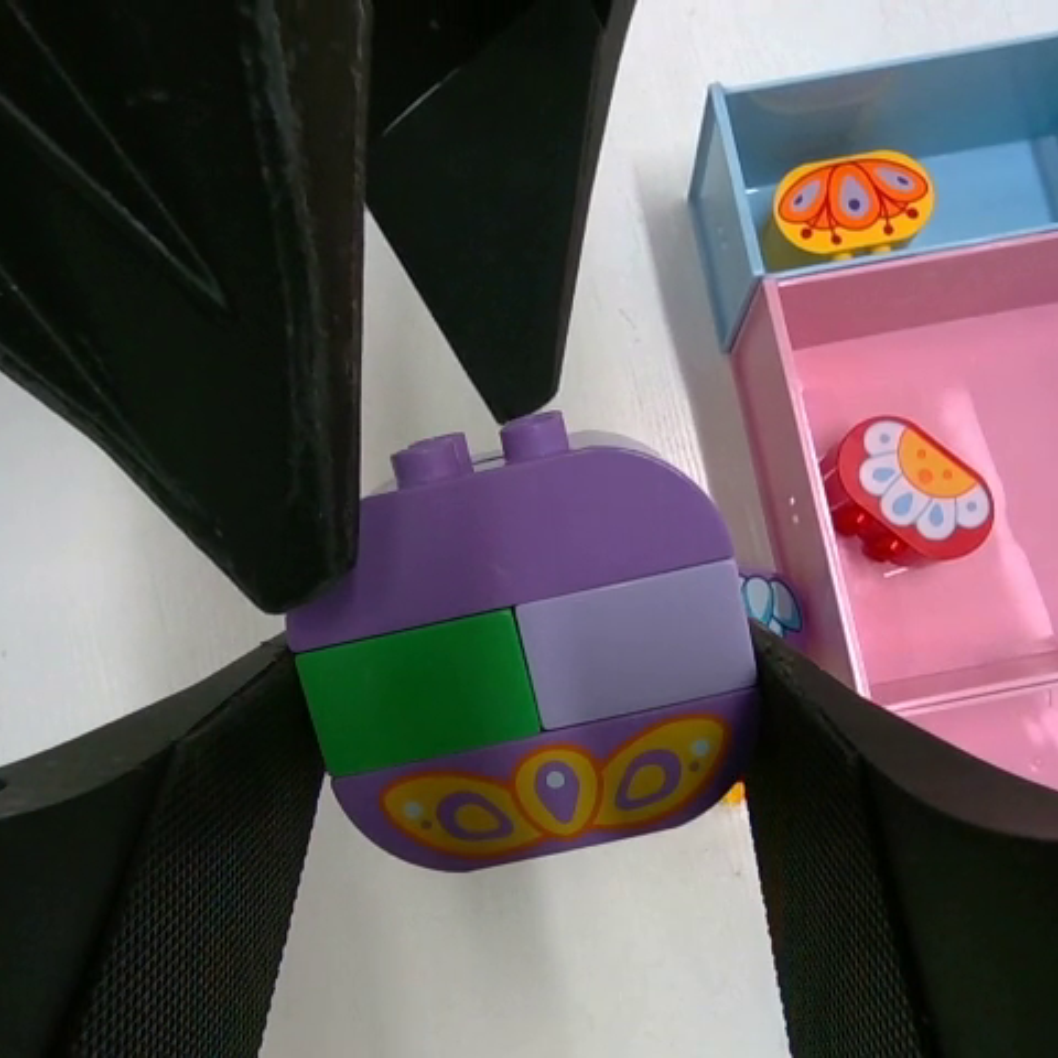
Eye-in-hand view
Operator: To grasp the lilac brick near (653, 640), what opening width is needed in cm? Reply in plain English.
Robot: Edge to edge, the lilac brick near (653, 640) spans 1.8 centimeters.
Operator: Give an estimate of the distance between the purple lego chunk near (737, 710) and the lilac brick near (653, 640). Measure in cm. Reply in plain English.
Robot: A string stretched from the purple lego chunk near (737, 710) to the lilac brick near (653, 640) would measure 1.6 centimeters.
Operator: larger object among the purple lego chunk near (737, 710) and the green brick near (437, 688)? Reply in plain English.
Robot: Comparing the real dimensions of the purple lego chunk near (737, 710) and the green brick near (437, 688), the bigger is the purple lego chunk.
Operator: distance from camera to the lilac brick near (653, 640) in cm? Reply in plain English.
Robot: The image puts the lilac brick near (653, 640) at a depth of 12.0 centimeters.
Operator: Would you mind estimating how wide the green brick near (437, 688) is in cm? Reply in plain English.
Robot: The span of the green brick near (437, 688) from edge to edge is 1.9 centimeters.
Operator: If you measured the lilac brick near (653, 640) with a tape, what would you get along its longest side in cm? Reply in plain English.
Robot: The true length of the lilac brick near (653, 640), not its pixel size, is 3.1 centimeters.
